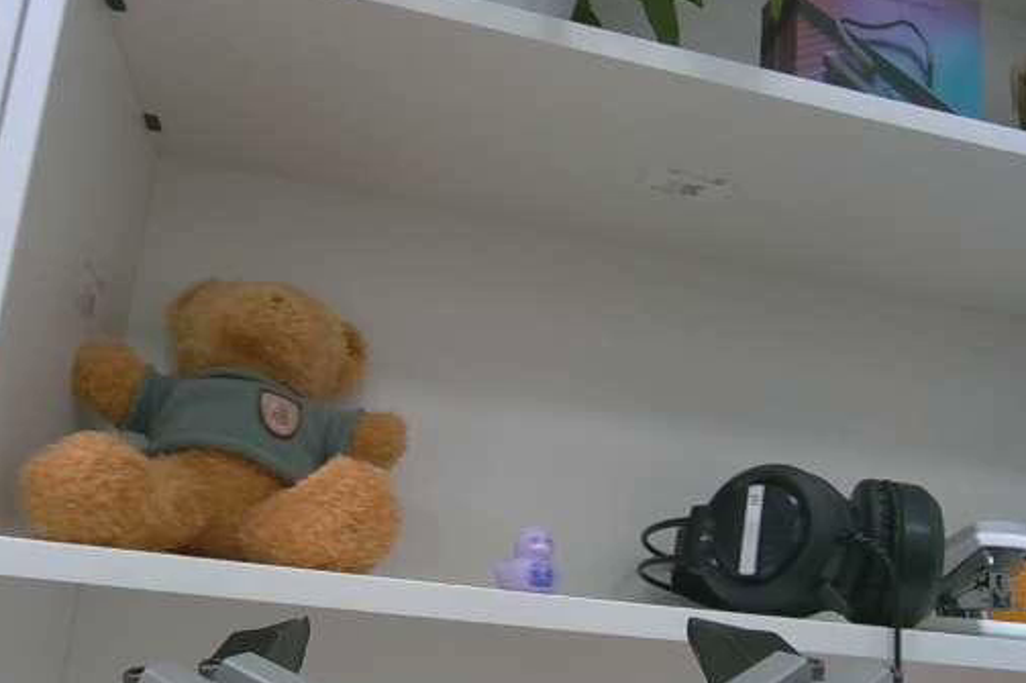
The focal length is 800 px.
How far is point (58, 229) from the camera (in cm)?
45.6
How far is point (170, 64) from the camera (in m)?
0.532
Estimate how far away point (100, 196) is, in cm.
52.5
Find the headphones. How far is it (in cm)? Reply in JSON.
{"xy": [778, 545], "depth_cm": 49.4}
